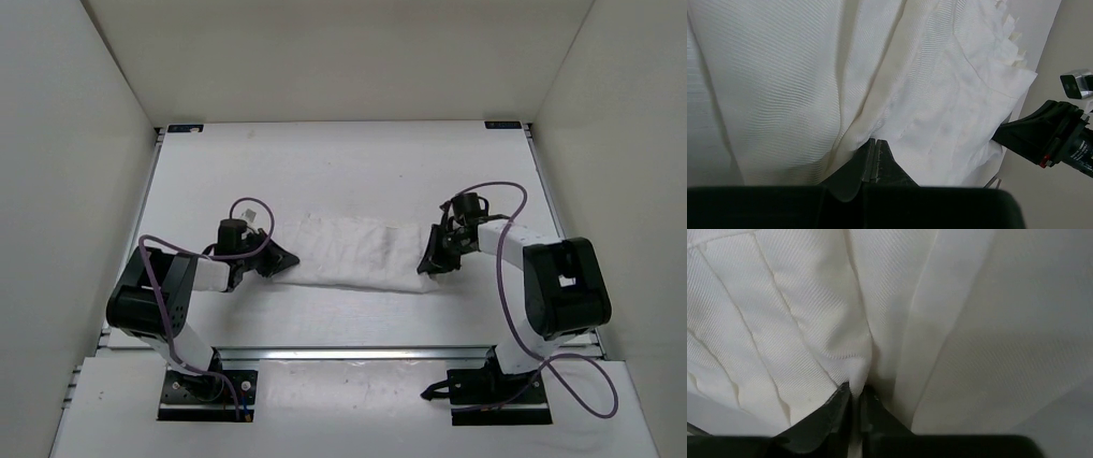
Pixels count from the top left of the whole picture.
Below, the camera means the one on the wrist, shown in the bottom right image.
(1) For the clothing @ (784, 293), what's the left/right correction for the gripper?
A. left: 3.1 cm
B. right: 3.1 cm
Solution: A.
